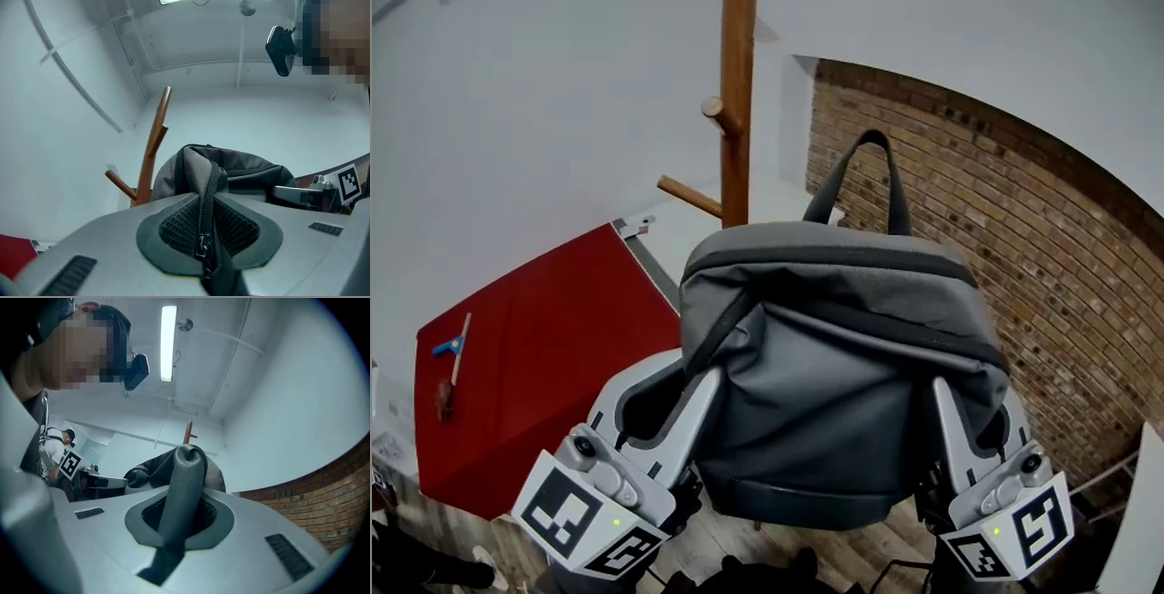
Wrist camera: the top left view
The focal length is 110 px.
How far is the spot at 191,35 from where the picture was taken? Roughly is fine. 1.06 meters
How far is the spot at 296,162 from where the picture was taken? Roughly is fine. 0.88 meters
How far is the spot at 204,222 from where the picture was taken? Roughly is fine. 0.10 meters
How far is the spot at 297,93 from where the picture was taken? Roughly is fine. 1.14 meters
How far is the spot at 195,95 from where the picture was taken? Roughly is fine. 1.59 meters
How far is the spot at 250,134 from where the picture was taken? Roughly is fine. 1.15 meters
